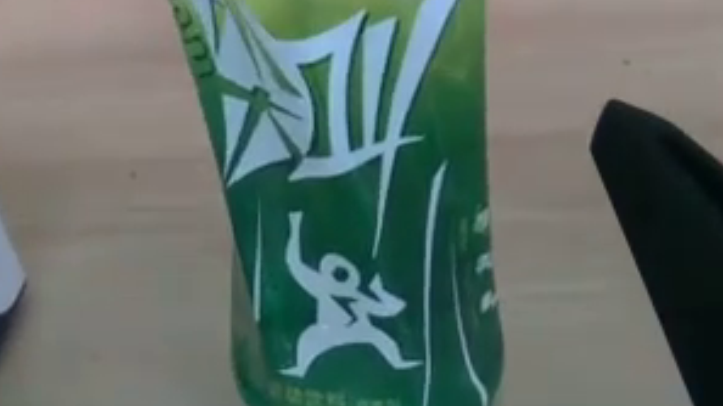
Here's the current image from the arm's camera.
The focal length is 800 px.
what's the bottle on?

A light wood-grain surface

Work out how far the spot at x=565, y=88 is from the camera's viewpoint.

around 335 mm

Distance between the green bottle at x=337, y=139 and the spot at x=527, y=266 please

around 129 mm

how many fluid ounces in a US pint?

A US pint is 16 US fluid ounces.

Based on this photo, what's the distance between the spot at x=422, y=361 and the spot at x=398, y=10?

around 80 mm

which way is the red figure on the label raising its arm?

The figure on the label is white, not red, and its raised arm points up on the left side of the image.

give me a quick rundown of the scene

A green bottle with big white stylized lettering and a human figure on its label fills the middle of the view, over a pale wood-look surface. A black gripper finger comes in from the right. Part of a white object with a dark lower edge shows at the far left.

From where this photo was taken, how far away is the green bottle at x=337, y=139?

around 140 mm

